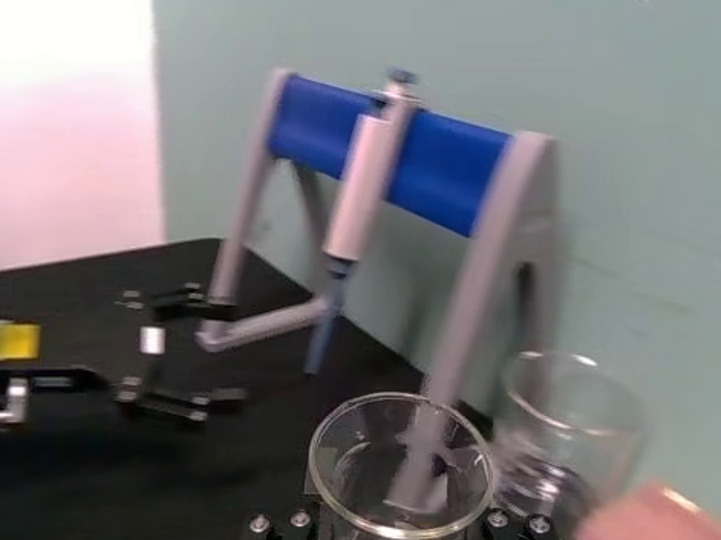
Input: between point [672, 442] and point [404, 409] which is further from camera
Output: point [672, 442]
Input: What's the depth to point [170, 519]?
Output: 408 mm
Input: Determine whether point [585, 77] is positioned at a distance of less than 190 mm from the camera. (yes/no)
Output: no
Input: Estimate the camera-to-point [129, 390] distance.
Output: 350 mm
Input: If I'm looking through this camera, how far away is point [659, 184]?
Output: 391 mm
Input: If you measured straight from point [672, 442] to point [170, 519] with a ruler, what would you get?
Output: 352 mm
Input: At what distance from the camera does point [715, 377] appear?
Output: 383 mm
